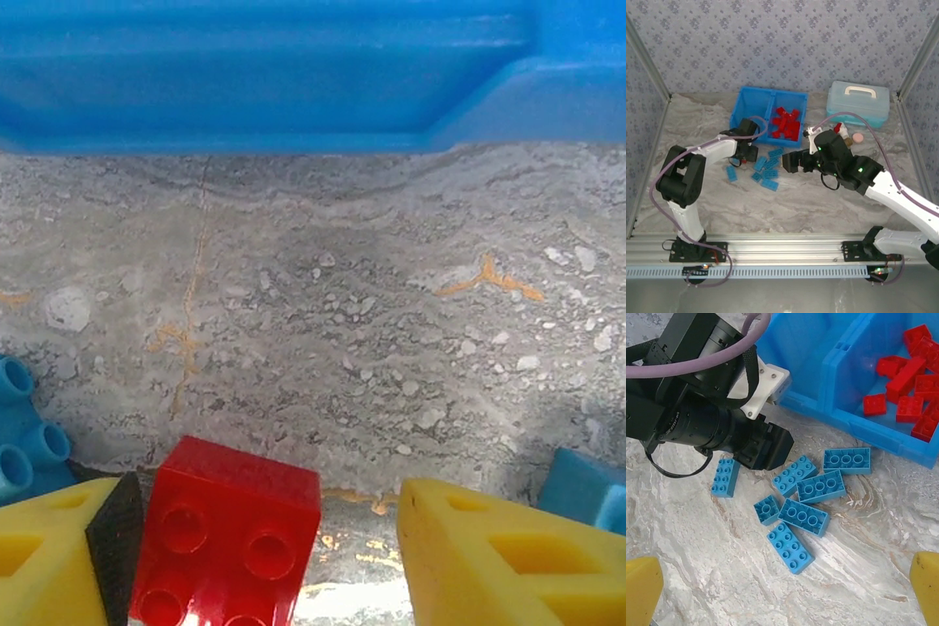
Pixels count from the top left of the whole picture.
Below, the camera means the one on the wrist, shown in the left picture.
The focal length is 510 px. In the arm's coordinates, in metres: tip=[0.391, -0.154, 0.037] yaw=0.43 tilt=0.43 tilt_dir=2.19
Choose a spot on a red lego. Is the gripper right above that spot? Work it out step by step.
Red lego: at (226, 528)
Where the gripper would land: (265, 506)
Gap right in the picture: about -0.006 m
Gap up in the picture: about -0.004 m
Picture right, in the arm's axes = (cos(yaw), sin(yaw)) = (cos(0.43), sin(0.43)) = (0.909, 0.417)
Picture up, in the arm's axes = (-sin(yaw), cos(yaw)) = (-0.417, 0.909)
Move = gap right * picture right + gap up * picture up = -0.006 * (0.909, 0.417) + (-0.004) * (-0.417, 0.909) = (-0.004, -0.006) m
New position = tip + move = (0.391, -0.154) + (-0.004, -0.006) = (0.387, -0.160) m
Distance to move = sqrt((-0.004)^2 + (-0.006)^2) = 0.007 m
Lined up (within 0.02 m)? 0.007 < 0.02, so yes
